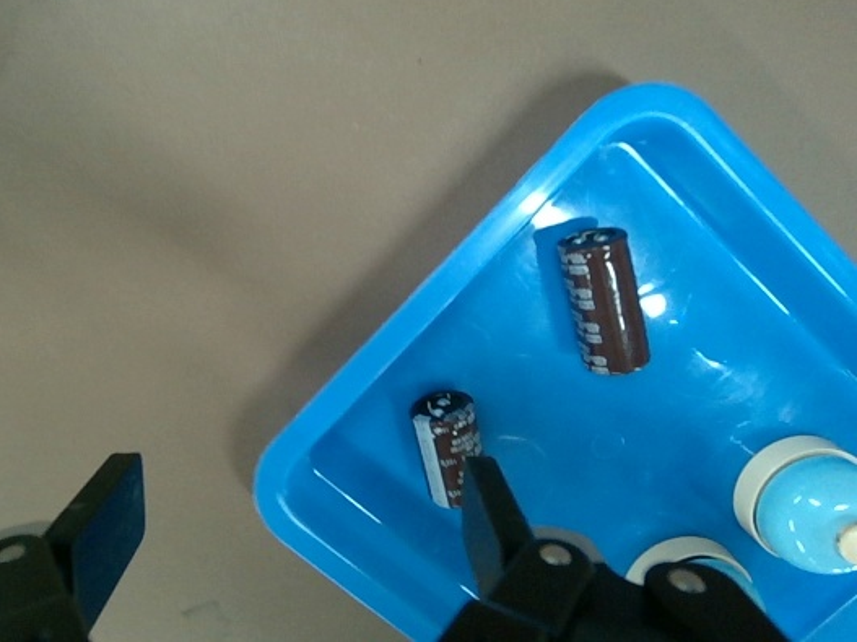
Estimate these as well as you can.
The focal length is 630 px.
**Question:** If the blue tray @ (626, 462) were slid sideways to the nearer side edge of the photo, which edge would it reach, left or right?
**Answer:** Right

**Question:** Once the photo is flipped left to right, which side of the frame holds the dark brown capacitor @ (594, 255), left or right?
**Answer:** Left

